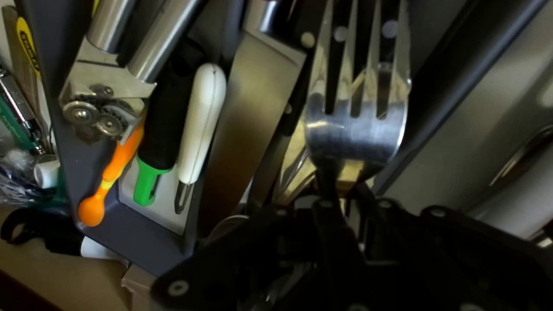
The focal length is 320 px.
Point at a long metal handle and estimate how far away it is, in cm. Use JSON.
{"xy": [173, 13], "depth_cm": 16.8}
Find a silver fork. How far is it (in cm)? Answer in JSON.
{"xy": [361, 138], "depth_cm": 13.8}
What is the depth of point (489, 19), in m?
0.12
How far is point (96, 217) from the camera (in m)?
0.31
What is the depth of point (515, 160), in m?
0.16
